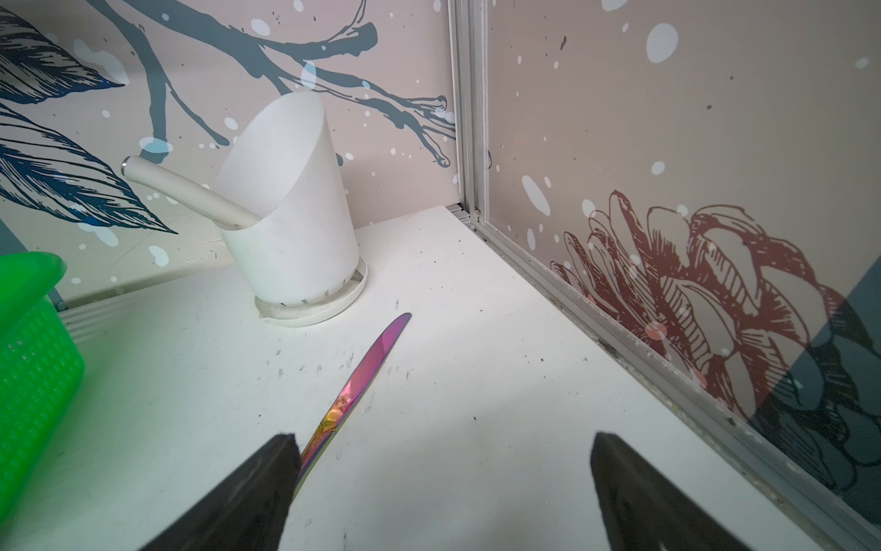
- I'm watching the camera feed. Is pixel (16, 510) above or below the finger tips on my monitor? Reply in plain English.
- In the 2D image, pixel (16, 510) is below the finger tips.
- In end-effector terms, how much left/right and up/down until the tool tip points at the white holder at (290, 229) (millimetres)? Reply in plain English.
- In the wrist camera view, aligning the jaws with the white holder at (290, 229) takes a move of 128 mm to the left and 2 mm up.
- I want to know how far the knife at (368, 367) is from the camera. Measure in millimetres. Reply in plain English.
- The camera depth at the knife at (368, 367) is 261 mm.
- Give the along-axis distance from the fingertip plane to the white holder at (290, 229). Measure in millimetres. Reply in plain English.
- The approach depth from the fingertips to the white holder at (290, 229) is about 184 mm.
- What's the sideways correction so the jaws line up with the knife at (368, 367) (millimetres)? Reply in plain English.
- The lateral move that lines the hand up with the knife at (368, 367) is 63 mm to the left.
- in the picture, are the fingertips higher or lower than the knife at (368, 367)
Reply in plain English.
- The fingertips are lower in the picture.
